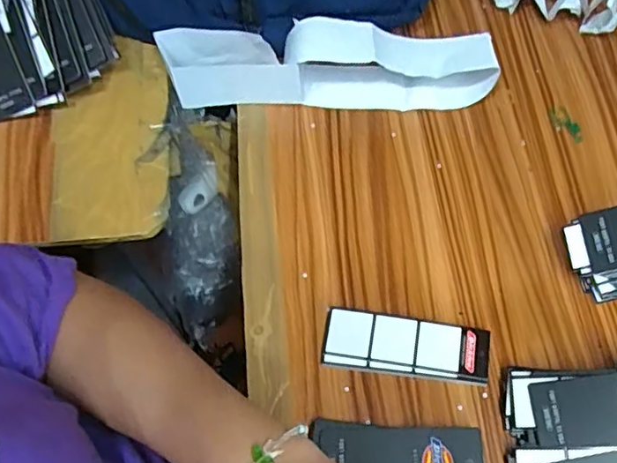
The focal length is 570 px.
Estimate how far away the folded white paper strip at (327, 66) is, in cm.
49.6
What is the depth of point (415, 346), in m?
0.41
